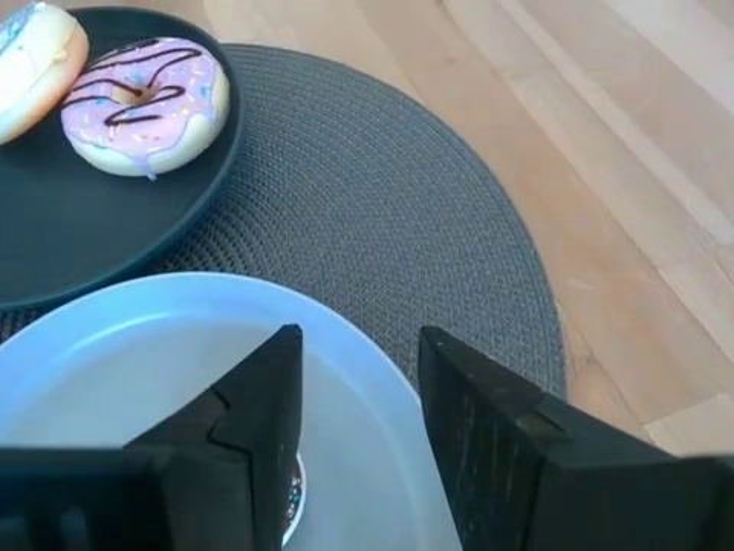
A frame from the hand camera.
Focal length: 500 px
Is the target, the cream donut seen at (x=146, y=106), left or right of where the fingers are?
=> left
